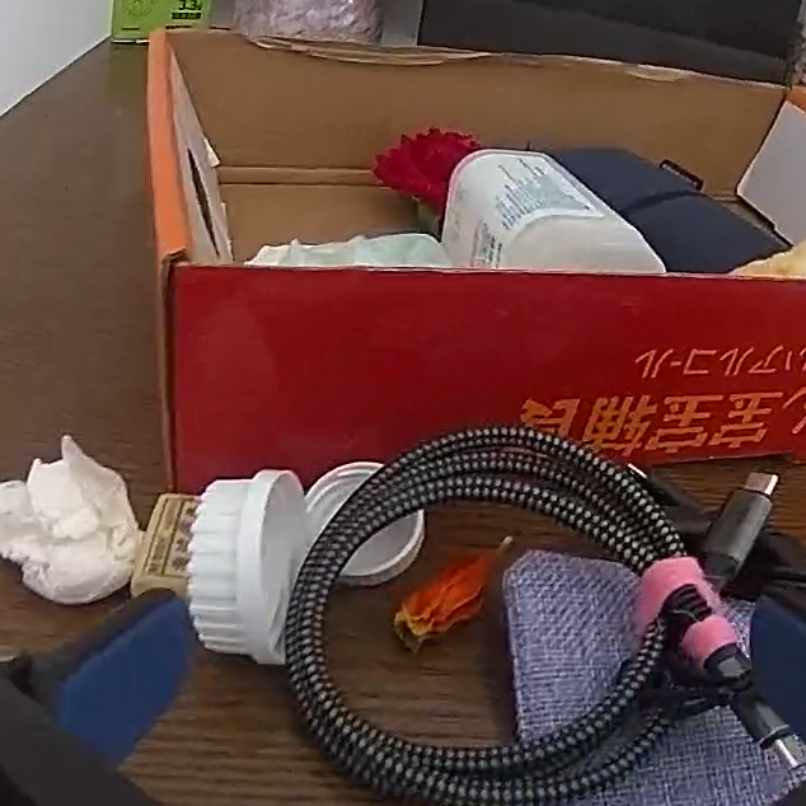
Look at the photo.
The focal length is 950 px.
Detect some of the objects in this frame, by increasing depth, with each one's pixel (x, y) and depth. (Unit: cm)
- white plastic bottle cap: [249, 540], 17.8 cm
- white plastic bottle cap: [388, 552], 21.4 cm

